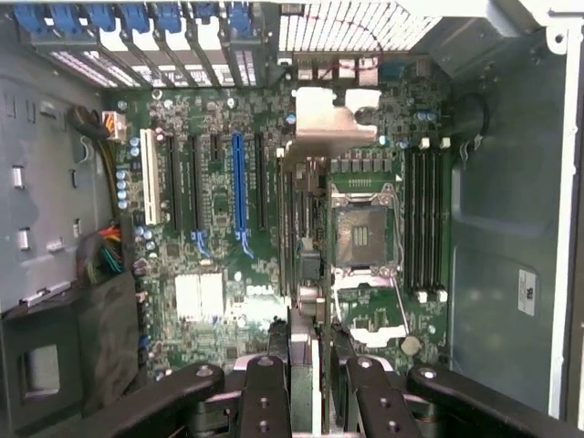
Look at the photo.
Tell me how far into the scene the motherboard seen at 209,228 sits, measured from the camera. (Unit: mm) Leave out the unit.

344

Tell me how far into the scene point 421,342 sits, measured from the camera. (Unit: mm) Leave out the unit.

365

Tell me how far into the scene point 158,15 sits, measured from the camera. (Unit: mm) Leave out the unit.

214

